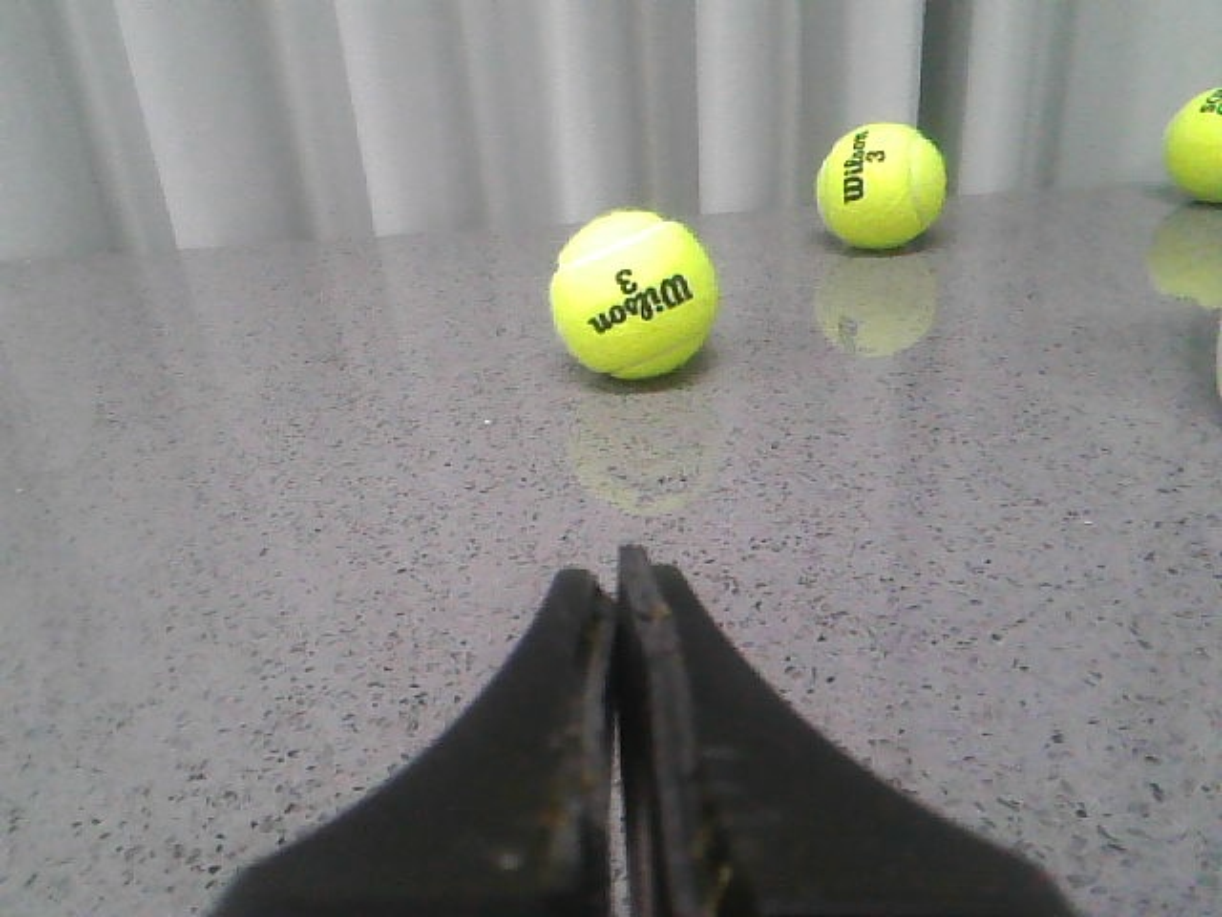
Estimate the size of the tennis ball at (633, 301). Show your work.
True size ≈ 6.7 cm
Endpoints: (633, 211), (633, 379)
Size in pixels = 379 - 211 = 168 px
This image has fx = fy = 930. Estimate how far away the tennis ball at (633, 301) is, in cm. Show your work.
Distance = focal length · true size / size in pixels = 930 · 6.7 / 168 = 37.1 cm
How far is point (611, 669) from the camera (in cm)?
10.6
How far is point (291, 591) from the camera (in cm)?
27.3
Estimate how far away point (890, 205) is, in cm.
49.8
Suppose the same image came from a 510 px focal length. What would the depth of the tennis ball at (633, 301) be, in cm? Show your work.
Distance = focal length · true size / size in pixels = 510 · 6.7 / 168 = 20.3 cm
